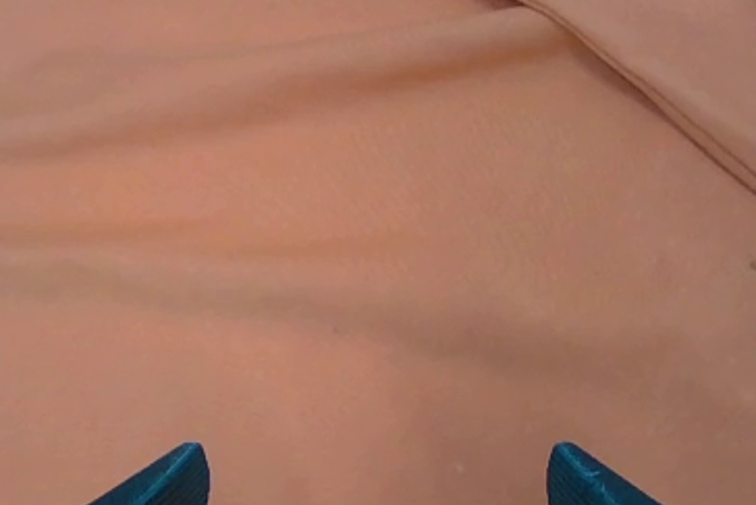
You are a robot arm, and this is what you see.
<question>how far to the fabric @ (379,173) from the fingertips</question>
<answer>13 centimetres.</answer>
